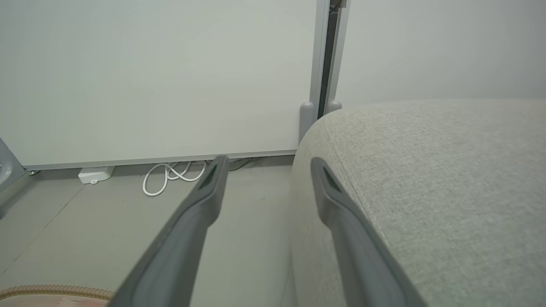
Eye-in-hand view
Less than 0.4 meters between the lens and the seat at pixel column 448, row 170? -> Yes.
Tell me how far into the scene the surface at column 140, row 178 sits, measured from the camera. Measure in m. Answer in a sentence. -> The distance from the camera to the surface at column 140, row 178 is 0.719 meters.
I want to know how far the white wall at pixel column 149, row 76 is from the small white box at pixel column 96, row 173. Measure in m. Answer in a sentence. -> Measured in 3D, the distance from the white wall at pixel column 149, row 76 to the small white box at pixel column 96, row 173 is 0.423 meters.
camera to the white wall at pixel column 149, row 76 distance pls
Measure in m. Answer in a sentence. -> The z-distance from the camera to the white wall at pixel column 149, row 76 is 0.528 meters.
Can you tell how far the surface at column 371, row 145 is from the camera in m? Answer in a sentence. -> The distance from the camera to the surface at column 371, row 145 comes out to 0.215 meters.
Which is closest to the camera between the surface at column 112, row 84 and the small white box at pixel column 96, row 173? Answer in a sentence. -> Of the surface at column 112, row 84 and the small white box at pixel column 96, row 173, the camera is closer to the surface at column 112, row 84.
